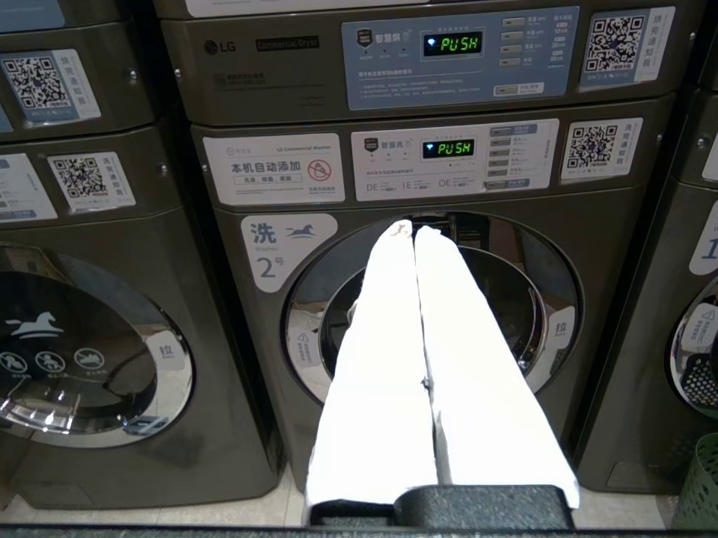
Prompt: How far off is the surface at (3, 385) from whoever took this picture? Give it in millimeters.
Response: 1005 mm

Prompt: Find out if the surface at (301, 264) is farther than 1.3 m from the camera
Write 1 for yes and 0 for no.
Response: 0

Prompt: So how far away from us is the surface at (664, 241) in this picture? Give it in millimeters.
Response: 792 mm

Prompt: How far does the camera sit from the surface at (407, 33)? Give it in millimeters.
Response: 587 mm

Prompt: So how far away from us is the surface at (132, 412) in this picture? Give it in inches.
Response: 41.1 in

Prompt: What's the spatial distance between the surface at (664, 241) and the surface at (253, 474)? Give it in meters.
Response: 1.031 m

